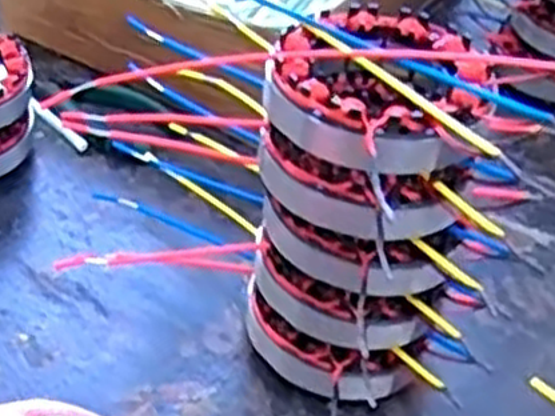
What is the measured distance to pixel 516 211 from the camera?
0.575 metres

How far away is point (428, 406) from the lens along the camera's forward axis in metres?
0.463

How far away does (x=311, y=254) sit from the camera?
0.420 meters

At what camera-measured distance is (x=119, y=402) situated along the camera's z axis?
1.445ft

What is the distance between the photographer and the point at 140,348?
0.467 meters

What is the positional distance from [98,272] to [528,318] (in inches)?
8.76

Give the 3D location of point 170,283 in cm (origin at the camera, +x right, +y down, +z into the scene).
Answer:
(-5.7, 4.0, 49.9)

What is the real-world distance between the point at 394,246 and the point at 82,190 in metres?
0.219

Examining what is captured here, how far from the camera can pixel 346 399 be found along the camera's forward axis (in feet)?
1.461

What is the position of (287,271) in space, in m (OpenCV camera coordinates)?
(0.003, 0.028, 0.430)

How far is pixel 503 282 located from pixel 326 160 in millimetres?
197

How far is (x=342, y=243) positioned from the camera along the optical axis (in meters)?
0.394

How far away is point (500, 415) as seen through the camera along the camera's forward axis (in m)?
0.465

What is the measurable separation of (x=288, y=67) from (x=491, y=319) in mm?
204

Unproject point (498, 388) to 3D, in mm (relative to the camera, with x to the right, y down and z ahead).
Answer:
(100, 83, 474)

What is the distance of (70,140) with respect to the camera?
0.571 m
